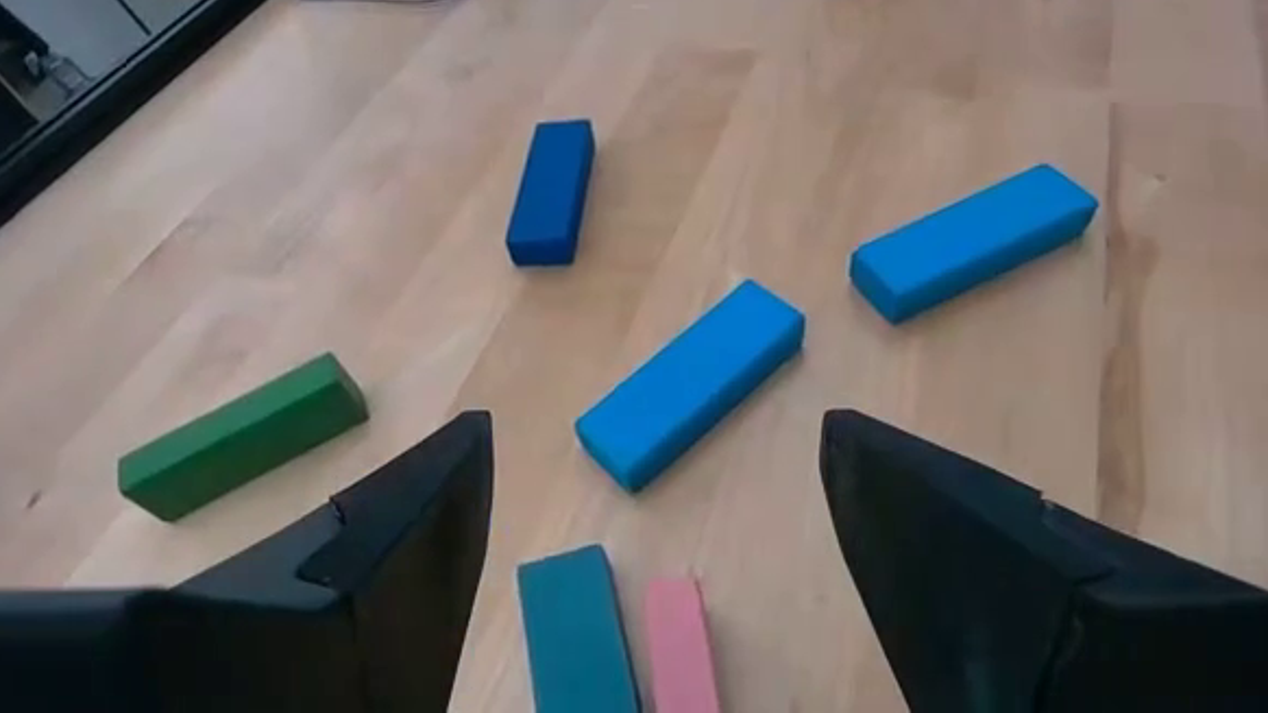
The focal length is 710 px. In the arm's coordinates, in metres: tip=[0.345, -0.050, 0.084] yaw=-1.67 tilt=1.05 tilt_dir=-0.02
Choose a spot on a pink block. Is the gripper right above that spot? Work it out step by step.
Pink block: pixel (678, 639)
Spot straight below the gripper: (670, 604)
Error right in the picture ≈ 0.001 m
Error up in the picture ≈ -0.008 m
Picture right, in the arm's axes = (cos(yaw), sin(yaw)) = (cos(-1.67), sin(-1.67)) = (-0.099, -0.995)
Picture up, in the arm's axes = (-sin(yaw), cos(yaw)) = (0.995, -0.099)
Move = error right × picture right + error up × picture up = 0.001 × (-0.099, -0.995) + (-0.008) × (0.995, -0.099) = (-0.008, 0.000) m
Goal = tip + move = (0.345, -0.050) + (-0.008, 0.000) = (0.337, -0.050) m
Length of the move = √((-0.008)² + 0.000²) = 0.008 m
Lined up (within 0.02 m)? 0.008 < 0.02, so yes
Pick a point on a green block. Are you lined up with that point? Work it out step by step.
Green block: pixel (227, 448)
Spot straight below the gripper: (670, 604)
Error right in the picture ≈ -0.137 m
Error up in the picture ≈ 0.059 m
Picture right, in the arm's axes = (cos(yaw), sin(yaw)) = (cos(-1.67), sin(-1.67)) = (-0.099, -0.995)
Picture up, in the arm's axes = (-sin(yaw), cos(yaw)) = (0.995, -0.099)
Move = error right × picture right + error up × picture up = -0.137 × (-0.099, -0.995) + 0.059 × (0.995, -0.099) = (0.072, 0.130) m
Goal = tip + move = (0.345, -0.050) + (0.072, 0.130) = (0.417, 0.080) m
Length of the move = √(0.072² + 0.130²) = 0.149 m
Lined up (within 0.02 m)? 0.149 ≥ 0.02, so no
